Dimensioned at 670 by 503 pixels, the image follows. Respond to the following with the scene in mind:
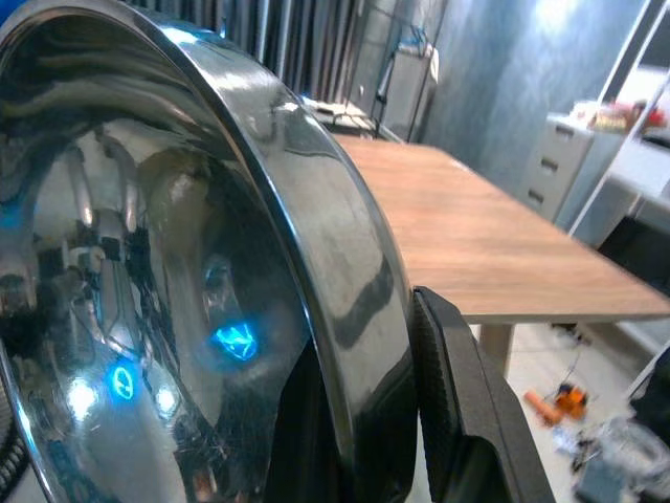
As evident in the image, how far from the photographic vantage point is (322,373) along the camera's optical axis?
0.205 ft

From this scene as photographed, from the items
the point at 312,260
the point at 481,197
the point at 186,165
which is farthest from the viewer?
the point at 481,197

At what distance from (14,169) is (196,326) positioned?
82mm

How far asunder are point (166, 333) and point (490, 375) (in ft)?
0.423

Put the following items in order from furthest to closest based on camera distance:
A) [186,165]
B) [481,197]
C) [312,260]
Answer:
[481,197] > [186,165] > [312,260]

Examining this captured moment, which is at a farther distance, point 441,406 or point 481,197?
point 481,197

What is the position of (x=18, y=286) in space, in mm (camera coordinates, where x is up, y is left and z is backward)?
(-17, 124, -163)

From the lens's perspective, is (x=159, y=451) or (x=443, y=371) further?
(x=159, y=451)

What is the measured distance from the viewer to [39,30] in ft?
0.302

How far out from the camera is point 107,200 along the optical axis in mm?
152

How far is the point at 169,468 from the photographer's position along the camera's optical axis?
159 mm

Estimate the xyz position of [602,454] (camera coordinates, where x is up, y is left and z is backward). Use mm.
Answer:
(-531, -666, -1061)

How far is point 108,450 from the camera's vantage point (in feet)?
0.540

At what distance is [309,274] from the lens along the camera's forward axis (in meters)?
0.060

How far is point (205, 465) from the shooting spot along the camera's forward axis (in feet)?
0.508

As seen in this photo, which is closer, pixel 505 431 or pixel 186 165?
pixel 505 431

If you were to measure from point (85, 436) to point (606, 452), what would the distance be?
1.277 meters

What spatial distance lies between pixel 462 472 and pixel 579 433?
132.7cm

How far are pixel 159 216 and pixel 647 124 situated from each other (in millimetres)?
1698

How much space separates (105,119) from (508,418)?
13.4cm

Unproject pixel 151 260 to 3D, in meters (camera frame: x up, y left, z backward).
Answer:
(-0.006, 0.069, -0.158)

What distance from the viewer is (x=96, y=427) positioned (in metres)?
0.167

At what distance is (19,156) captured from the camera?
0.467 ft
